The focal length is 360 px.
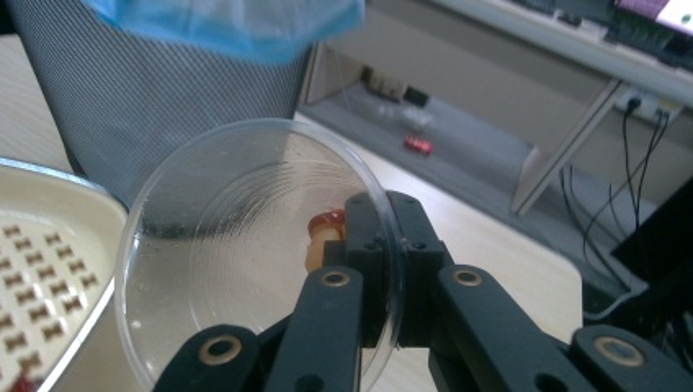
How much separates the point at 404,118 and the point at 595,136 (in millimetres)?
967

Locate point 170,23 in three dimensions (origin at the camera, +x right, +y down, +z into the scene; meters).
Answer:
(-0.085, -0.083, 0.170)

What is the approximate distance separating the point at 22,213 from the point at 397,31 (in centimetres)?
150.9

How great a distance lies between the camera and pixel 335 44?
1.645 meters

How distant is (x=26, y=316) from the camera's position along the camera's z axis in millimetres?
144

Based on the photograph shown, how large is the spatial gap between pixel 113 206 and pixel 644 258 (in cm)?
160.7

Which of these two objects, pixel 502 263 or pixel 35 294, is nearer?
pixel 35 294

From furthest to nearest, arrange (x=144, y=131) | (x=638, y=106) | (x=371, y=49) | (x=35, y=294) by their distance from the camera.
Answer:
(x=371, y=49) → (x=638, y=106) → (x=144, y=131) → (x=35, y=294)

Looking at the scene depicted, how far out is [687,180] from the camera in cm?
119.0

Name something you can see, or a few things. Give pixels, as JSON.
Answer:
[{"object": "clear plastic dish", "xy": [237, 237]}]

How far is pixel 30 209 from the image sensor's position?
17.6 cm

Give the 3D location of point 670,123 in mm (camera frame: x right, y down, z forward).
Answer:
(1069, -239, 1161)

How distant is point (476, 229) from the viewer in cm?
43.3

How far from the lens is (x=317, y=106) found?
1881 millimetres

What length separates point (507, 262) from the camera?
405 millimetres

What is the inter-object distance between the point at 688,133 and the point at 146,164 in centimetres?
155.6

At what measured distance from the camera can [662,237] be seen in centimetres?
119.7

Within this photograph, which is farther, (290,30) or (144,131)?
(144,131)
